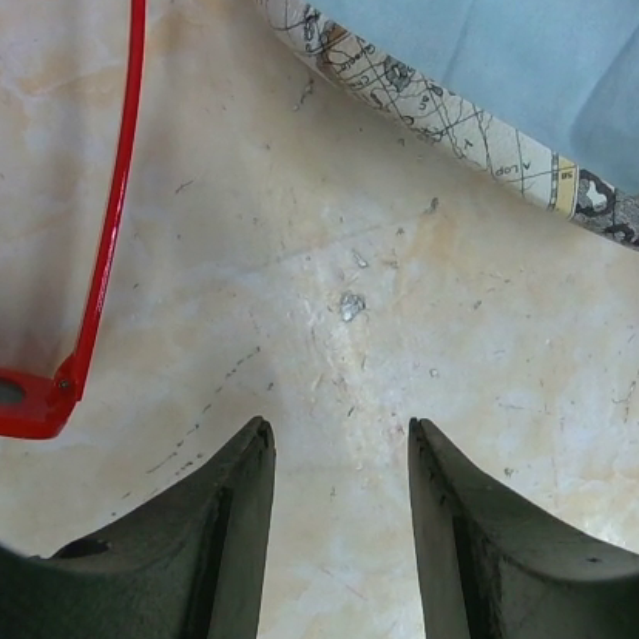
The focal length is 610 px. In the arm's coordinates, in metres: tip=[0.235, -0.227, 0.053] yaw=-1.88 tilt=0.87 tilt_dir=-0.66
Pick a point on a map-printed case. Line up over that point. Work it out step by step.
Map-printed case: at (485, 133)
Going straight down, the gripper lands at: (293, 409)
Error right in the image ≈ 0.035 m
Error up in the image ≈ 0.074 m
Image right, in the arm's axes = (cos(yaw), sin(yaw)) = (cos(-1.88), sin(-1.88)) = (-0.304, -0.953)
Image up, in the arm's axes = (-sin(yaw), cos(yaw)) = (0.953, -0.304)
Move = error right × image right + error up × image up = 0.035 × (-0.304, -0.953) + 0.074 × (0.953, -0.304) = (0.060, -0.056) m
Target = tip + move = (0.235, -0.227) + (0.060, -0.056) = (0.295, -0.283) m
Distance to move = √(0.060² + (-0.056)²) = 0.082 m
Lined up before the move (within 0.02 m)? 0.082 ≥ 0.02, so no
